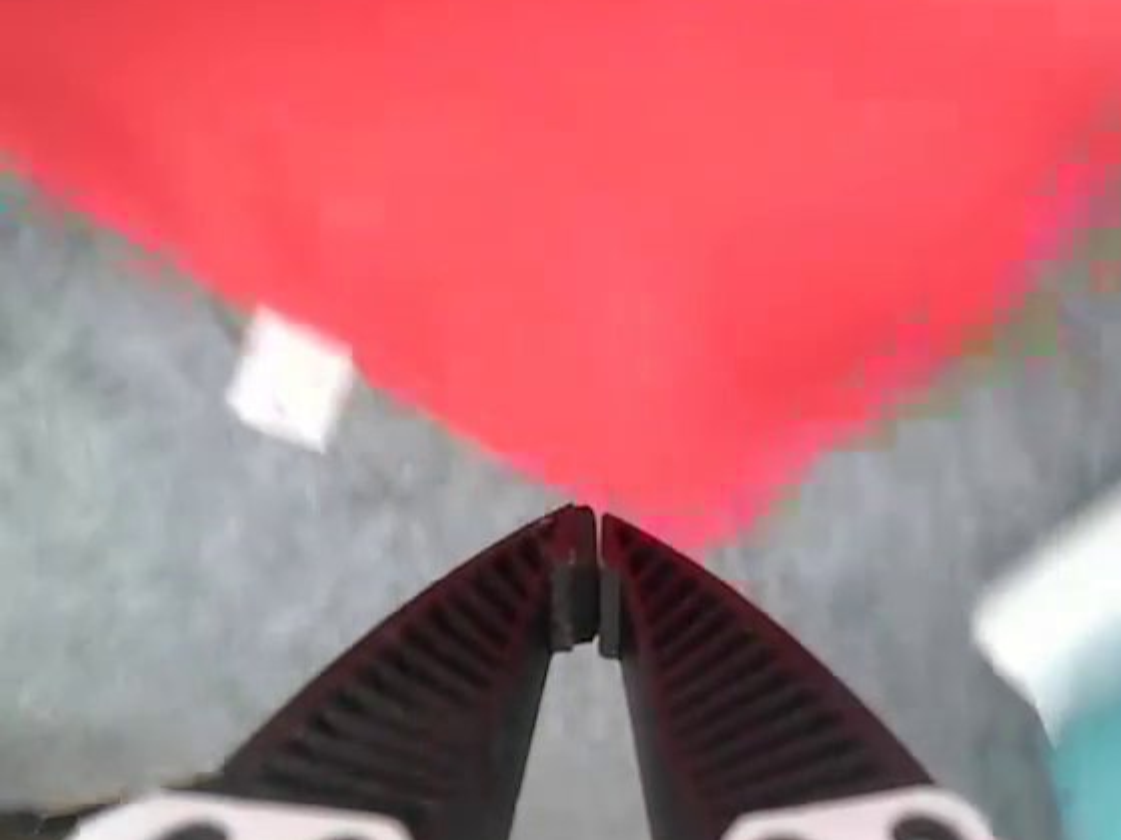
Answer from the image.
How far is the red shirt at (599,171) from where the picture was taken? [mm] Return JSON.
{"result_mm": 165}
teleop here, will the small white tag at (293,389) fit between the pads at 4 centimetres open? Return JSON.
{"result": true}
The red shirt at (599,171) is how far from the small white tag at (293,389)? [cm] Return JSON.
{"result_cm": 8}
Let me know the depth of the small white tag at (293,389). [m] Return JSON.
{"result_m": 0.18}
